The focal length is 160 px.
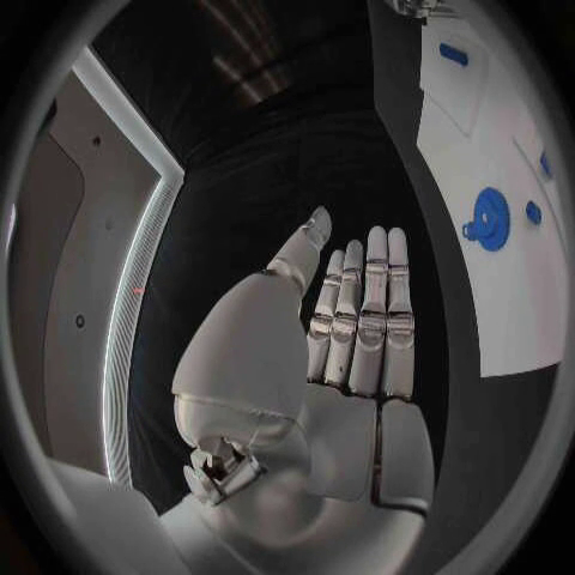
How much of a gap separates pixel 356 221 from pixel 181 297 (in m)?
1.088

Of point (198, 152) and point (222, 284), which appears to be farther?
point (198, 152)

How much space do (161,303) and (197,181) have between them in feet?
3.067

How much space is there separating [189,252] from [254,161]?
68.9 centimetres

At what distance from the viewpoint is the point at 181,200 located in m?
1.301

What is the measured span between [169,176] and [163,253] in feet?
2.229

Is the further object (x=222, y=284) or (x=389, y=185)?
(x=222, y=284)

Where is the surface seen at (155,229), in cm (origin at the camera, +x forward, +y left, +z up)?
(123.2, 129.6, 45.1)

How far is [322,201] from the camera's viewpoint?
73.3 cm

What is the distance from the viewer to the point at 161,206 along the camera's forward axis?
4.107 feet

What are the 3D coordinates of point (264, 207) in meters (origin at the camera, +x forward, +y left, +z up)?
(0.856, 0.136, 0.354)

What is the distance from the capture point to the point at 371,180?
66.6cm

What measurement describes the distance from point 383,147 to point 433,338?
0.798 meters

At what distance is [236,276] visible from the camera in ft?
2.647

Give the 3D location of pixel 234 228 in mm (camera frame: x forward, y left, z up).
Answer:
(901, 320, 279)

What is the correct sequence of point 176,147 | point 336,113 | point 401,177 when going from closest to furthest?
point 401,177
point 336,113
point 176,147

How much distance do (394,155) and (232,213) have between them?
96.9cm

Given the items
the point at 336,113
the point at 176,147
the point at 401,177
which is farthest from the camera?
the point at 176,147

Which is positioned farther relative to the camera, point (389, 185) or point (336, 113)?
point (336, 113)

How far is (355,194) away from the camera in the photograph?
68.2 centimetres

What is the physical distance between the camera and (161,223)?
1.278 m

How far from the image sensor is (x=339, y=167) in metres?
0.747

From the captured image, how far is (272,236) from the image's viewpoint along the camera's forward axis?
788mm
